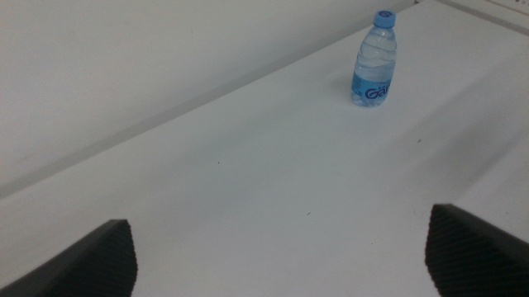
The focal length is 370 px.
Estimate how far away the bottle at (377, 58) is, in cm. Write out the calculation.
True span ~ 5.9 cm
Endpoints: (357, 54), (394, 62)
Span in pixels = sqrt((394 - 357)**2 + (62 - 54)**2) = 38 px
Depth = focal length * true span / span in pixels = 370 * 5.9 / 38 = 57.4 cm
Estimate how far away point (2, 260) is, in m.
0.474
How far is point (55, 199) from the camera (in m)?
0.535
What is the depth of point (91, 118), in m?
0.608
